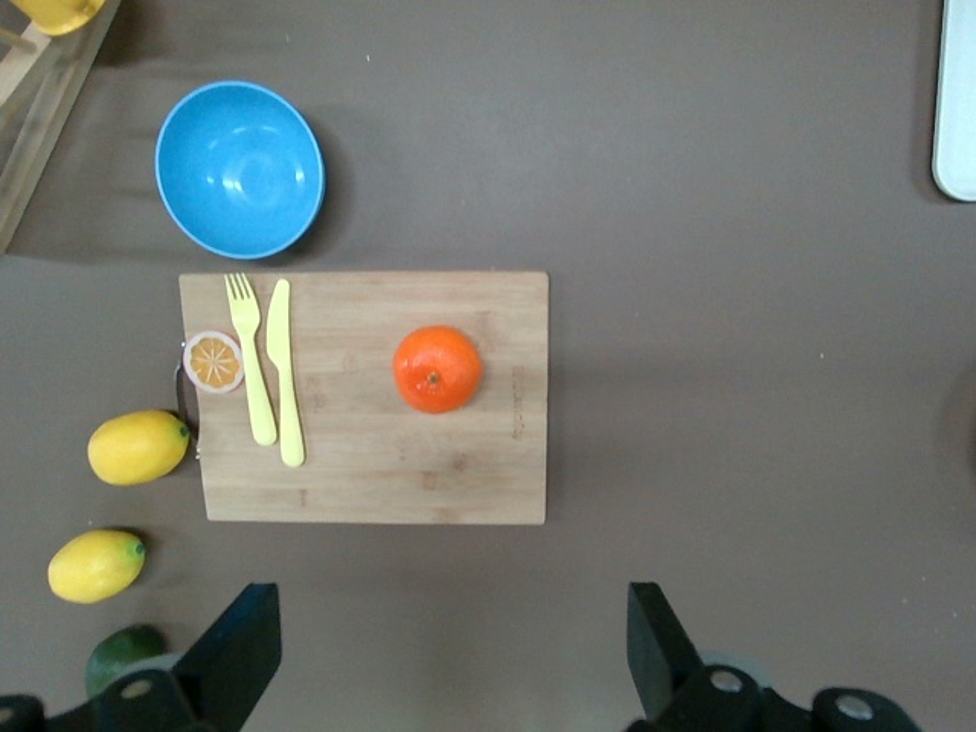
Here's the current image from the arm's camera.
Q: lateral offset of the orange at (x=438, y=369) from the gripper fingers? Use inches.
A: left by 1.4 inches
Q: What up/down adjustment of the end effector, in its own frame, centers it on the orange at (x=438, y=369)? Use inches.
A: up by 1.4 inches
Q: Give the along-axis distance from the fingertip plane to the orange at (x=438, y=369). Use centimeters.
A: 32.4 centimeters
